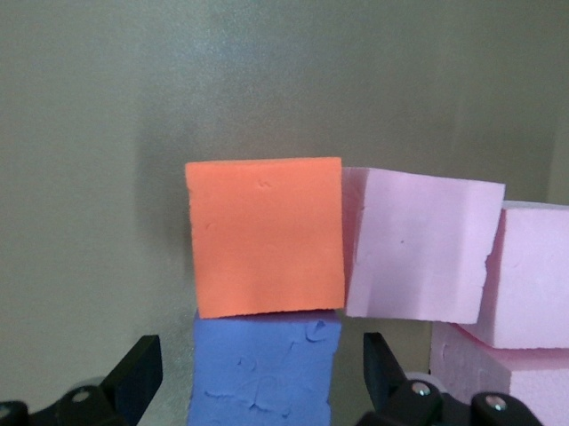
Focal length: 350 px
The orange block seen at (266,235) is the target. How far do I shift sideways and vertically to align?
3 mm right / 55 mm up
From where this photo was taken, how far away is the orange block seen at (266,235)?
133 mm
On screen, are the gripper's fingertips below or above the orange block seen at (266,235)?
below
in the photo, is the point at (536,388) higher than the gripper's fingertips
no
